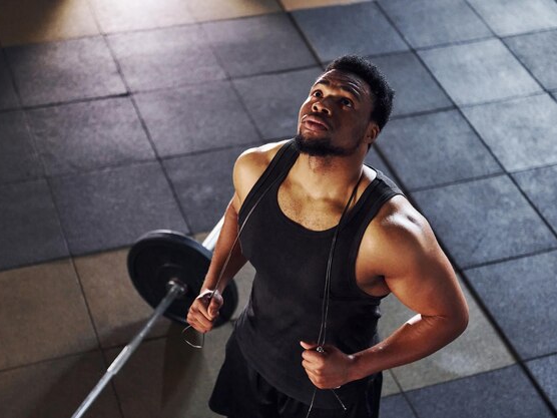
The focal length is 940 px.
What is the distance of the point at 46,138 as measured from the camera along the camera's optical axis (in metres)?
4.63

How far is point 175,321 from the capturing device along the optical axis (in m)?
3.73

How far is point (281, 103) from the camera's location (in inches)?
197

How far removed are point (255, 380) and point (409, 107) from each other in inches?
108

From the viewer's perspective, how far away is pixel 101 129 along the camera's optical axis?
15.5ft

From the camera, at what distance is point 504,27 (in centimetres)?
581

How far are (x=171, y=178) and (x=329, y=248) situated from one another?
7.48 feet

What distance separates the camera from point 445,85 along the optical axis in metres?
5.29

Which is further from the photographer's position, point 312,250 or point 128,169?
point 128,169

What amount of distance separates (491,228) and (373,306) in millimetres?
2098

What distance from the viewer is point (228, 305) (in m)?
3.45

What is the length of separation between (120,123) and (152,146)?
0.80 ft

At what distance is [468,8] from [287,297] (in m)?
4.00

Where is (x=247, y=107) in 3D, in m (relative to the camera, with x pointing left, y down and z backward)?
(0.16, -0.54, -4.96)

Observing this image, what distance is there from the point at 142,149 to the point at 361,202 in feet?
8.14

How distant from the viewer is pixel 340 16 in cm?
575

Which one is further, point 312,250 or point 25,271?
point 25,271

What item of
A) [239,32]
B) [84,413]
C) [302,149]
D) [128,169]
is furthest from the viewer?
[239,32]

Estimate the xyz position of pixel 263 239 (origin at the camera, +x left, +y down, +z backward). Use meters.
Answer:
(0.04, 0.08, -2.42)

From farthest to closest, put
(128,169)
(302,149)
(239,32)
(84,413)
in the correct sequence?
(239,32), (128,169), (84,413), (302,149)

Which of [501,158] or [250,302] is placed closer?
[250,302]

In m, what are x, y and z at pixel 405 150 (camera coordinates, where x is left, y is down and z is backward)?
(-0.65, -0.30, -4.82)

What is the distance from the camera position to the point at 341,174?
2348 millimetres
